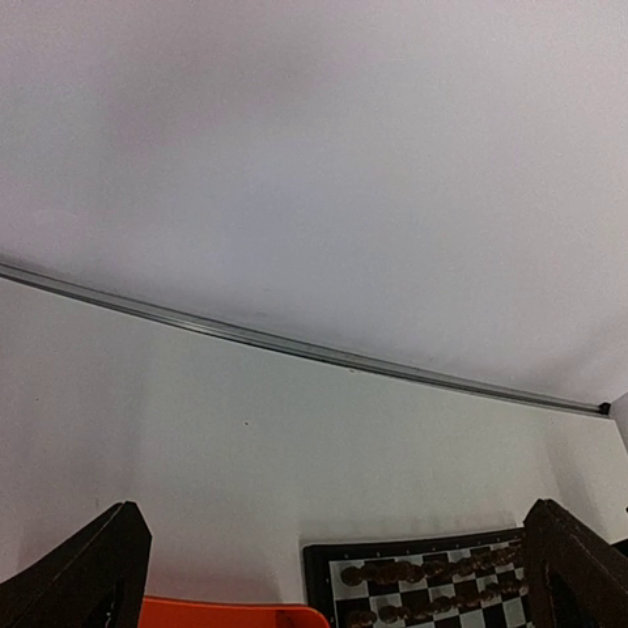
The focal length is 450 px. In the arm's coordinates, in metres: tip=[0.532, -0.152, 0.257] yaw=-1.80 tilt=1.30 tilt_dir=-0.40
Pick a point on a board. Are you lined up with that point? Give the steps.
Board: at (496, 581)
Where the gripper would land if lowered vertically: (163, 602)
Offset right in the image ≈ 0.323 m
Offset up in the image ≈ 0.048 m
Image right, in the arm's axes = (cos(yaw), sin(yaw)) = (cos(-1.80), sin(-1.80)) = (-0.227, -0.974)
Image up, in the arm's axes = (-sin(yaw), cos(yaw)) = (0.974, -0.227)
Move = offset right × image right + offset up × image up = 0.323 × (-0.227, -0.974) + 0.048 × (0.974, -0.227) = (-0.027, -0.325) m
Goal = tip + move = (0.532, -0.152) + (-0.027, -0.325) = (0.505, -0.477) m
Distance to move = √((-0.027)² + (-0.325)²) = 0.326 m
Lined up (within 0.02 m)? 0.326 ≥ 0.02, so no
